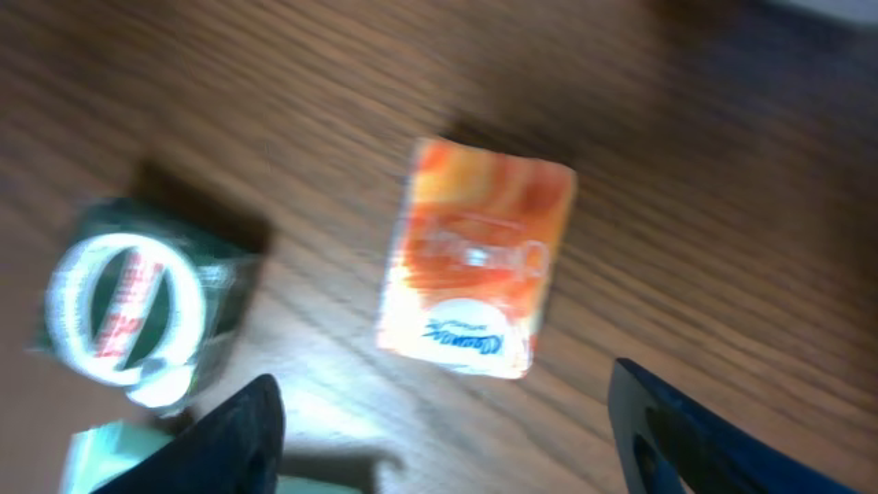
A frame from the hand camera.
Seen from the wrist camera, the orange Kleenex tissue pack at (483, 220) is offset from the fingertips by 1.5 cm to the right.
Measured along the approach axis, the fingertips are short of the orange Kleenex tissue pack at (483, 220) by 6.1 cm.
